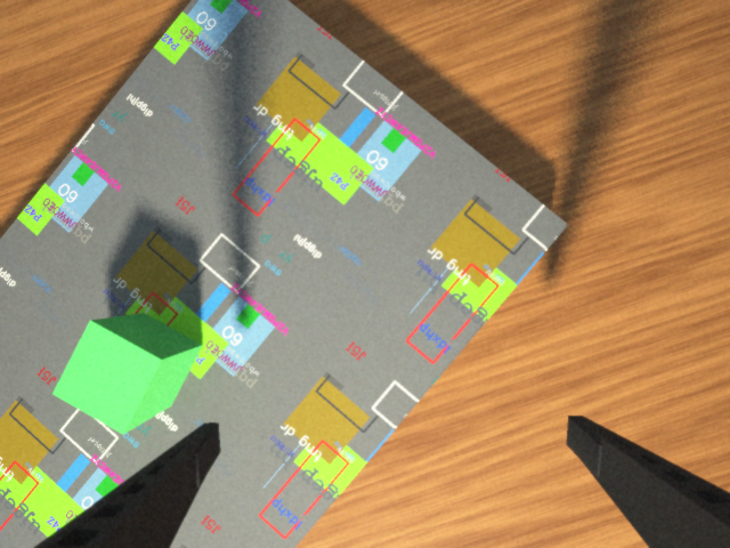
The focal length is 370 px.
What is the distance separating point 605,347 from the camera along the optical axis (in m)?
0.151

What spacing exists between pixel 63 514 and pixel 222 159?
0.149m

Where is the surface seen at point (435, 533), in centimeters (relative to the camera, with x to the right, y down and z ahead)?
(2.9, 10.6, 15.3)

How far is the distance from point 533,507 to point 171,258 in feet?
0.570

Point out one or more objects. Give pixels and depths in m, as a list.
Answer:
- cube (127, 370): 0.116 m
- book (256, 264): 0.141 m

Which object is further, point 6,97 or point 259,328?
point 6,97

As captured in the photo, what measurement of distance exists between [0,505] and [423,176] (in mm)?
206

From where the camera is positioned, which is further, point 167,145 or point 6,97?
point 6,97

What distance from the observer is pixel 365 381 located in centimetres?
13.8

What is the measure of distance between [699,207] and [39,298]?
0.862 feet

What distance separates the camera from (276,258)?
5.54 inches

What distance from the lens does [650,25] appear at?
0.152 meters

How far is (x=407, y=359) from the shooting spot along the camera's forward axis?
0.452 ft

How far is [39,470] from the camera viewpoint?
0.145m

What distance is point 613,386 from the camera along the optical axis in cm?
15.0

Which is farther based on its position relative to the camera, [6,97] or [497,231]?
[6,97]

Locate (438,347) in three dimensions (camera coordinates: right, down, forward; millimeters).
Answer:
(27, 27, 137)

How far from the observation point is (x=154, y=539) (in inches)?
3.17
